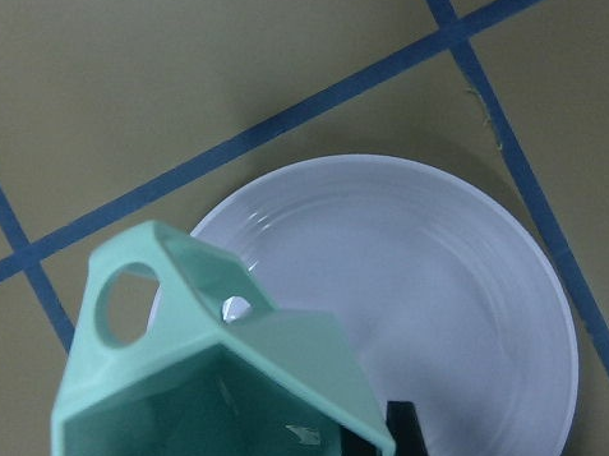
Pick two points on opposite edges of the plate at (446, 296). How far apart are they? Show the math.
Physical size ≈ 17.4 cm
Opposite edges: (289, 166), (569, 430)
Apparent size = √((569 − 289)² + (430 − 166)²) = 385 px
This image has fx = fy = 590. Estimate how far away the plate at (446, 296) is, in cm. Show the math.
Distance = focal length × physical size ÷ apparent size = 590 × 17.4 ÷ 385 = 26.7 cm
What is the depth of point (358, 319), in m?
0.29
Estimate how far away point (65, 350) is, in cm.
30.7
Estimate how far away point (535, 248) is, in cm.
26.2
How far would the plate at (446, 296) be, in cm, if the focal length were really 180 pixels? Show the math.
Distance = focal length × physical size ÷ apparent size = 180 × 17.4 ÷ 385 = 8.1 cm
